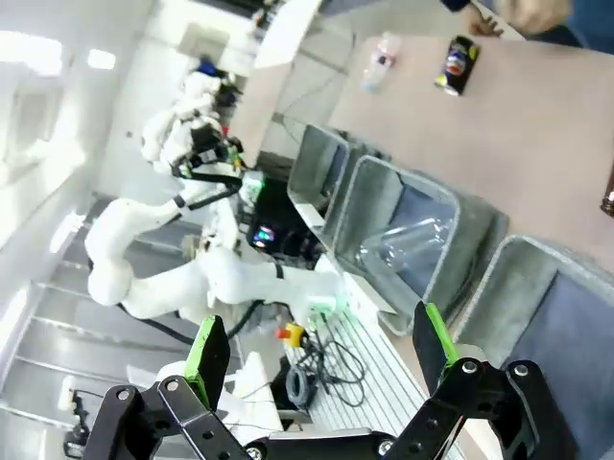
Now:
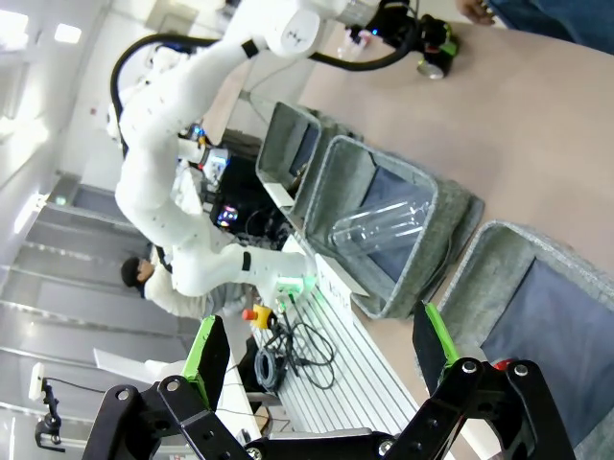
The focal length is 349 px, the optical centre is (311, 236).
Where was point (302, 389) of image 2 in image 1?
[332, 407]
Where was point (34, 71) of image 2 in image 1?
[69, 96]
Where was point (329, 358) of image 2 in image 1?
[359, 376]
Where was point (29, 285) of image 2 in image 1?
[65, 302]
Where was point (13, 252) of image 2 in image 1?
[50, 270]
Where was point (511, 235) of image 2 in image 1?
[532, 249]
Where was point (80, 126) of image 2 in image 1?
[116, 149]
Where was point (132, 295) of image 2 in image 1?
[168, 314]
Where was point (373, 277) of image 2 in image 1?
[401, 295]
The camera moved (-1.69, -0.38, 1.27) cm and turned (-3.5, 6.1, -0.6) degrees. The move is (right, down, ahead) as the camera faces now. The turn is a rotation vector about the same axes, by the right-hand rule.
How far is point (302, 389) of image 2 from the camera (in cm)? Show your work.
In image 1: (332, 407)
Lens distortion: too large to triangulate
Depth ≈ 94.9 cm
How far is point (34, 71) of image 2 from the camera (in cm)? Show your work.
In image 1: (69, 96)
Lens distortion: too large to triangulate
Depth ≈ 289.9 cm
